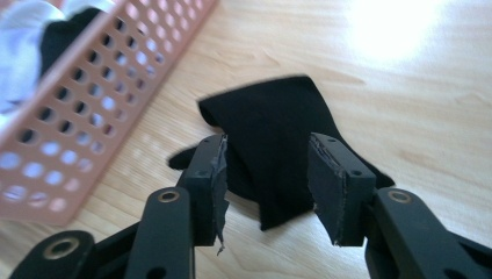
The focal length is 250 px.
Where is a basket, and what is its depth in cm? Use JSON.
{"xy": [62, 140], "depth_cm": 15.8}
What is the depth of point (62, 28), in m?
0.26
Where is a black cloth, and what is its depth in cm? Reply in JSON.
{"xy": [268, 113], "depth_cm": 18.9}
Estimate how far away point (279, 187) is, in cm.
16.9
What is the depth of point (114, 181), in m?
0.20
